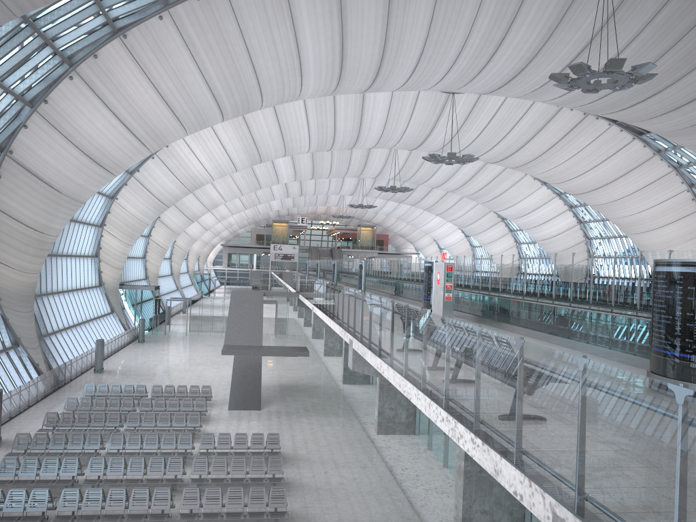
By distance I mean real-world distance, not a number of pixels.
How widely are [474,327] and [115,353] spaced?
128 ft

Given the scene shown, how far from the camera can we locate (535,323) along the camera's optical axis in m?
15.0

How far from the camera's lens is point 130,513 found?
1544 centimetres

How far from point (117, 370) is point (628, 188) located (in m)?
41.5

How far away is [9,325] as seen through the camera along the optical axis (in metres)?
27.9

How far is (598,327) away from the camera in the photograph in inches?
483

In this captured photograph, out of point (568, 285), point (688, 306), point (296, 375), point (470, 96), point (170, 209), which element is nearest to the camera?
point (688, 306)

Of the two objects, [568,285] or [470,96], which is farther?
[470,96]

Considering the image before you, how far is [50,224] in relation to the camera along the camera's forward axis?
2871 cm

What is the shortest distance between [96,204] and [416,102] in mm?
23543

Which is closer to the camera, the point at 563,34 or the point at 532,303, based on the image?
the point at 532,303

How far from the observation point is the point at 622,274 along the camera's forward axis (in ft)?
46.1

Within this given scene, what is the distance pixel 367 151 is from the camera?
62902 millimetres

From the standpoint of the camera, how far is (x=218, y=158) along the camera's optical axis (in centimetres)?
4535

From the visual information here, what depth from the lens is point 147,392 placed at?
2746cm

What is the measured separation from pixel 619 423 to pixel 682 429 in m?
0.55

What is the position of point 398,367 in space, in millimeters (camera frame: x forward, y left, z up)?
(9163, -770, -1617)

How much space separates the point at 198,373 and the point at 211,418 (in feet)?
33.1

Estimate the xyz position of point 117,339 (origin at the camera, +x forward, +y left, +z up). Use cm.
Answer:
(4189, 1604, -546)

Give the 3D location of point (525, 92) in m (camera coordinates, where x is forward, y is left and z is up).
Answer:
(34.75, -10.25, 9.70)

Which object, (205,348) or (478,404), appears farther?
(205,348)

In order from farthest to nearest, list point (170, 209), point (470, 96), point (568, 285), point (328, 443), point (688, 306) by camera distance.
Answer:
1. point (170, 209)
2. point (470, 96)
3. point (328, 443)
4. point (568, 285)
5. point (688, 306)

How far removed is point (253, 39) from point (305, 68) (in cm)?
359
